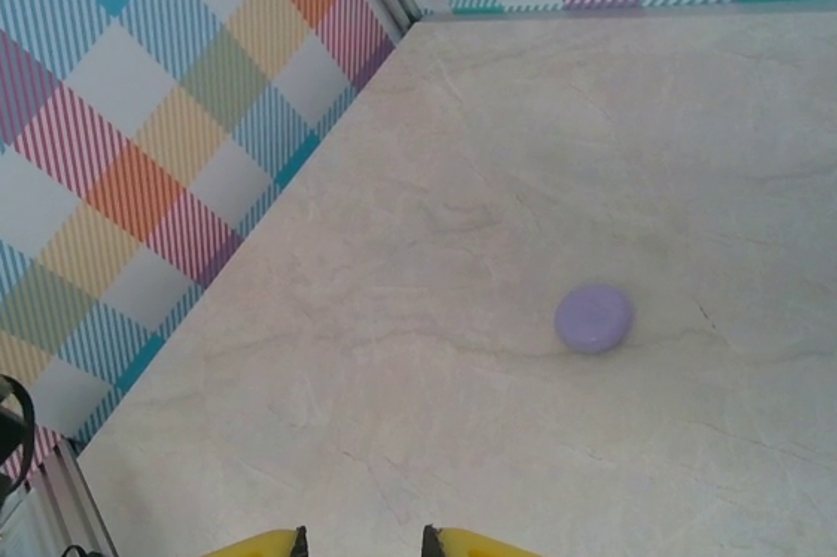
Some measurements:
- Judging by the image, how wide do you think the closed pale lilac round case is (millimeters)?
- 50 mm
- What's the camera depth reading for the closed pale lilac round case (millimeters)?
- 393 mm
